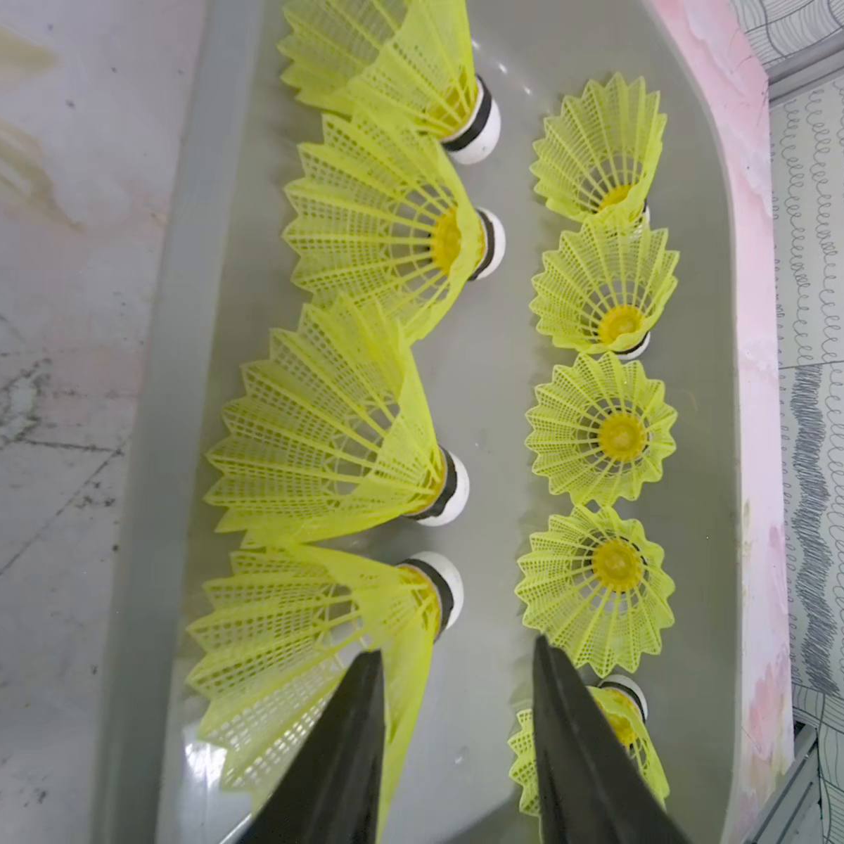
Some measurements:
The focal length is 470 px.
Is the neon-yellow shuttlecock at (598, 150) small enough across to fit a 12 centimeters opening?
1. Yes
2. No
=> 1
